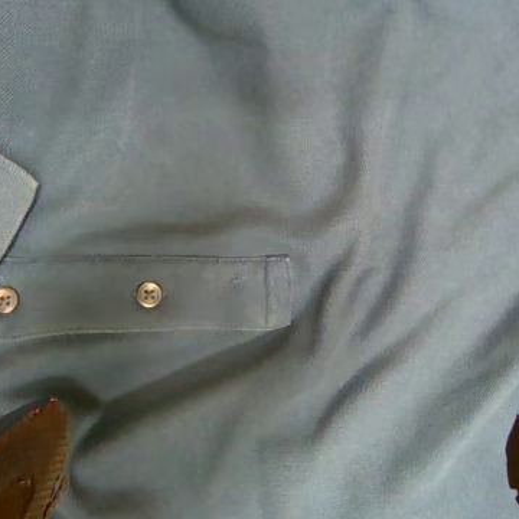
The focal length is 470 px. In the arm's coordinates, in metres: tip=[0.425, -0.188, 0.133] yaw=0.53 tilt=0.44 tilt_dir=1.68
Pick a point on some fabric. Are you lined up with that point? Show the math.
Fabric: pixel (420, 188)
Where the gripper would land: (236, 312)
Offset right in the picture: about 0.093 m
Offset up in the picture: about 0.062 m
Picture right, in the arm's axes = (cos(yaw), sin(yaw)) = (cos(0.53), sin(0.53)) = (0.863, 0.506)
Picture up, in the arm's axes = (-sin(yaw), cos(yaw)) = (-0.506, 0.863)
Move = offset right * picture right + offset up * picture up = 0.093 * (0.863, 0.506) + 0.062 * (-0.506, 0.863) = (0.049, 0.101) m
Goal = tip + move = (0.425, -0.188) + (0.049, 0.101) = (0.474, -0.087) m
Length of the move = sqrt(0.049^2 + 0.101^2) = 0.112 m
Lined up (within 0.02 m)? 0.112 >= 0.02, so no
